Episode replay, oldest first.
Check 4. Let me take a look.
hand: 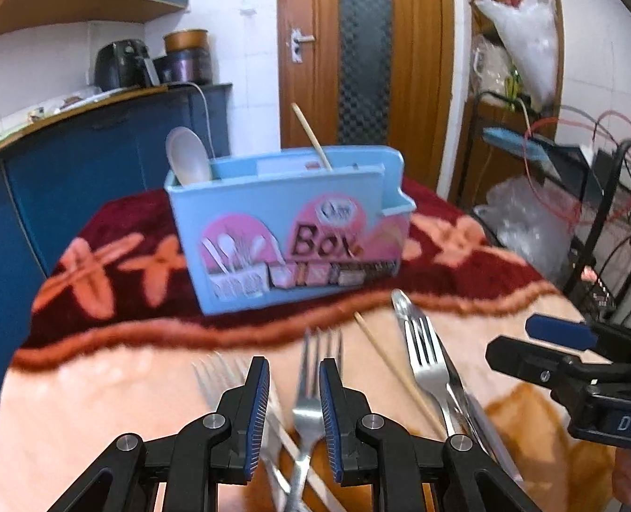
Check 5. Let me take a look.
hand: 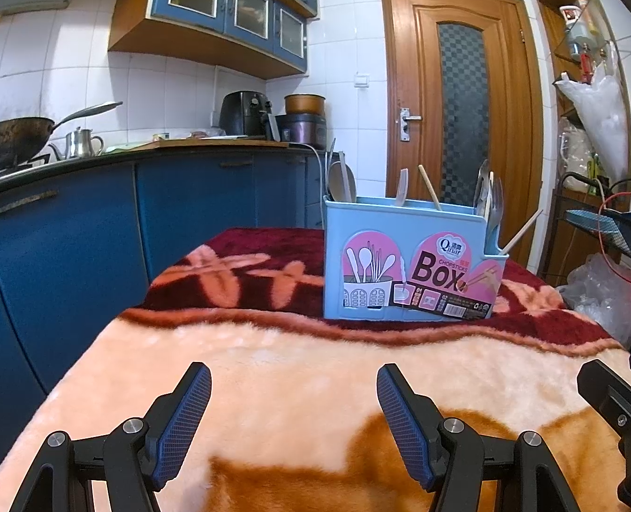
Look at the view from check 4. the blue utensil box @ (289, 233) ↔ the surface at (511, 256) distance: 28.5 cm.
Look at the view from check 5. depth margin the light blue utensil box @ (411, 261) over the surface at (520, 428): 11.5 cm.
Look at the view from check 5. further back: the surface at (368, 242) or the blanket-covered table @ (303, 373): The surface at (368, 242).
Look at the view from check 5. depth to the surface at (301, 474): 11.2 cm.
